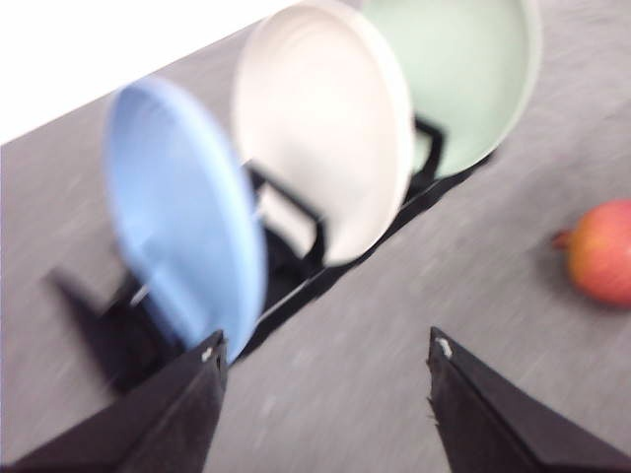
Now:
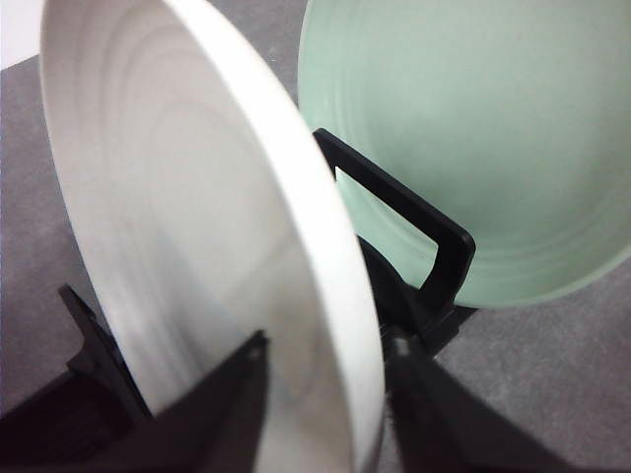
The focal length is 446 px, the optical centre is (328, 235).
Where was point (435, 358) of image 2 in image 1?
[426, 213]
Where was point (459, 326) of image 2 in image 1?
[439, 199]
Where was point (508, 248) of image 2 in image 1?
[460, 145]
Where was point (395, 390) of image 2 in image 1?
on the gripper
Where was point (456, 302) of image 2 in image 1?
[436, 177]
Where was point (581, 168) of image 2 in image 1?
[489, 98]
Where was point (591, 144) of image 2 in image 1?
[492, 85]
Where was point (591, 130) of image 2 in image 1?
[491, 79]
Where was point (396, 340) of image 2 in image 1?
on the gripper
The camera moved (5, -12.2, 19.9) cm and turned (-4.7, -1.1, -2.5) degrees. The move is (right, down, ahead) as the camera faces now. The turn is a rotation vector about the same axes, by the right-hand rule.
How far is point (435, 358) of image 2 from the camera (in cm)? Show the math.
In image 1: (426, 213)
Lens distortion: small
With the camera's turn undone = (426, 213) rotated by (4.7, 1.1, 2.5) degrees = (437, 180)
Disparity in y = 180 - 358 = -178 px
Pixels from centre = 180 - 235 = -55 px
Depth = (focal length × move down - pixels from centre × move ahead) / disparity = (446 × (-12.2) - (-55) × 19.9) / (-178) = (-5441.2 - (-1094.5)) / (-178) = -4346.7 / (-178) = 24.4 cm
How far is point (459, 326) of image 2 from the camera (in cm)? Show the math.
In image 1: (439, 199)
Lens distortion: small
With the camera's turn undone = (439, 199) rotated by (4.7, 1.1, 2.5) degrees = (452, 167)
Disparity in y = 167 - 326 = -159 px
Pixels from centre = 167 - 235 = -68 px
Depth = (focal length × move down - pixels from centre × move ahead) / disparity = (446 × (-12.2) - (-68) × 19.9) / (-159) = (-5441.2 - (-1353.2)) / (-159) = -4088 / (-159) = 25.7 cm
